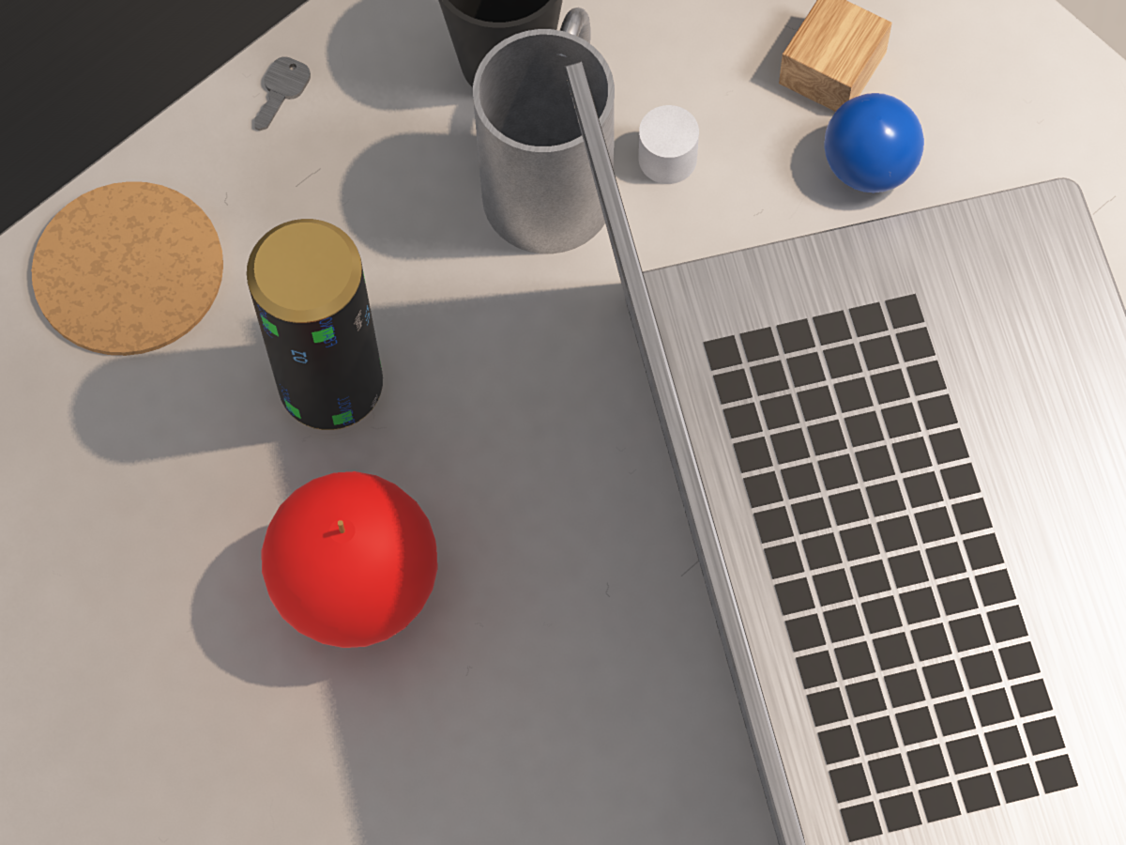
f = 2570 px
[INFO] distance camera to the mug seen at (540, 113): 1.3 meters.
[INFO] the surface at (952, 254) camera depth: 1.3 meters.
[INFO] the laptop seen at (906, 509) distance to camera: 1.3 meters.
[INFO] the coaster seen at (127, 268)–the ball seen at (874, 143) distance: 0.4 meters.
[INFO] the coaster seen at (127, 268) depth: 1.3 meters.
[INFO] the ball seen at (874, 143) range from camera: 1.3 meters.
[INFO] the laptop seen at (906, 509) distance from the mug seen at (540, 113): 0.3 meters.
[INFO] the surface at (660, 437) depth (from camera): 1.3 meters.
